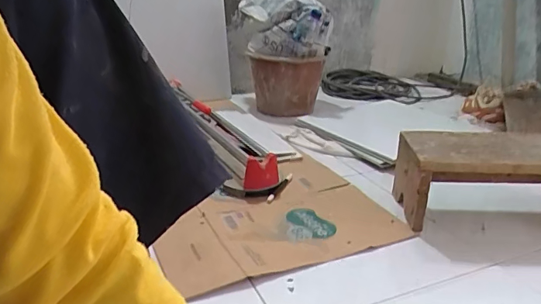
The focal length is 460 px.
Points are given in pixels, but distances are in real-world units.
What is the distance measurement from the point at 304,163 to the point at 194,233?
358mm

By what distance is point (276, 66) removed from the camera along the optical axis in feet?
4.769

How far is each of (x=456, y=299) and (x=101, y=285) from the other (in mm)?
569

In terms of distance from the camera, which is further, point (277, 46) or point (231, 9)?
point (231, 9)

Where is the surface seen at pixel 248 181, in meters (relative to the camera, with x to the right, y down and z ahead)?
(-0.048, 0.065, 1.002)

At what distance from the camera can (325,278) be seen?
73.0cm

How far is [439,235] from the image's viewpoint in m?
0.927

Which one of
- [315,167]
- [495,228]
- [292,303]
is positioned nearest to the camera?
[292,303]

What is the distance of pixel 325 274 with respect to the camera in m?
0.742

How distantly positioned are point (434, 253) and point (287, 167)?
1.366 feet

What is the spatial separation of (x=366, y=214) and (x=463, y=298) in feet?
0.860

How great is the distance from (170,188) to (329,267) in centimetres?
39.9

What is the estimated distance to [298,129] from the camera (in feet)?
4.504

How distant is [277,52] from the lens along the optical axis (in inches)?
59.69

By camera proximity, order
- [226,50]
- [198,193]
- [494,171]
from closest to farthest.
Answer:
[198,193] → [494,171] → [226,50]

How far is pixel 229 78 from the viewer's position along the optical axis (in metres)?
1.767

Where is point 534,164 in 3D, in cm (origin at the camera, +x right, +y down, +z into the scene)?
(46.5, 2.1, 81.6)

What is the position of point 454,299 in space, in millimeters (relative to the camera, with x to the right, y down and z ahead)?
(276, 221, 693)

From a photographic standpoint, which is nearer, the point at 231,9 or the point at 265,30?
the point at 265,30

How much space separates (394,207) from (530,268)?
0.283 m

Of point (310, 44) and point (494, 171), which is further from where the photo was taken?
point (310, 44)

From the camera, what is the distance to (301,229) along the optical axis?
0.868 meters

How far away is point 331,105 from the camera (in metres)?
1.791
